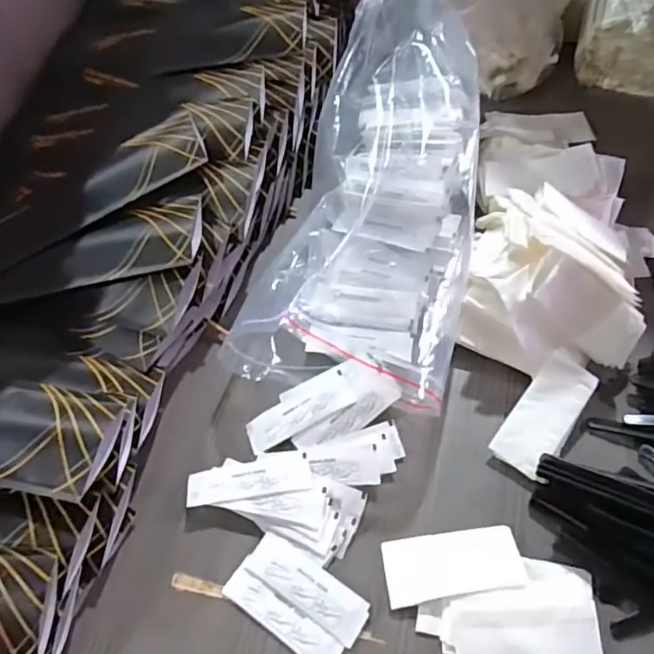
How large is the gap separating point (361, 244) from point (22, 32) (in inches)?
16.23

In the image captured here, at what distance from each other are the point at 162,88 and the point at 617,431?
522mm

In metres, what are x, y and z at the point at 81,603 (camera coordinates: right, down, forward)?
(-0.171, 0.193, 0.415)

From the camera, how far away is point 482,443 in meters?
0.471

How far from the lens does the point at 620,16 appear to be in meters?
0.629

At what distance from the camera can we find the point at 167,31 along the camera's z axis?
63.6cm

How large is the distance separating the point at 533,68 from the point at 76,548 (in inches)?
27.42

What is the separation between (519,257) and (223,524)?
12.35 inches

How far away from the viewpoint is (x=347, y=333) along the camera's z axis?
19.99 inches

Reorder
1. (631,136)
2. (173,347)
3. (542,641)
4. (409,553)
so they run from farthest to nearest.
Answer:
(631,136), (173,347), (409,553), (542,641)

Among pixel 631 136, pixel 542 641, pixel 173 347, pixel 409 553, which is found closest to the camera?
pixel 542 641

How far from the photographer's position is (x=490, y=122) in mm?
625

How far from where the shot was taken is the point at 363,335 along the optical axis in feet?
1.660

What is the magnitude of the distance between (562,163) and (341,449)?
0.360 metres

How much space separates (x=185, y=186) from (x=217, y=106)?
89mm

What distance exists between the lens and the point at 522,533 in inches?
16.92

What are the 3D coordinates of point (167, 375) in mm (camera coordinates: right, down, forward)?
(-136, 42, 502)

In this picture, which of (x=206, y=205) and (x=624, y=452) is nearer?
(x=624, y=452)

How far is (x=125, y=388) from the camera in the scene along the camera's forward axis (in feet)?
1.534

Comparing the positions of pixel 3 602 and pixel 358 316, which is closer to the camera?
pixel 3 602

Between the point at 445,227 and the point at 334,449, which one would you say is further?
the point at 445,227

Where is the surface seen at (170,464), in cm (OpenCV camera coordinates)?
(-12.4, 10.9, 46.7)

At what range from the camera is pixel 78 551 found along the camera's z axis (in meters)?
0.400
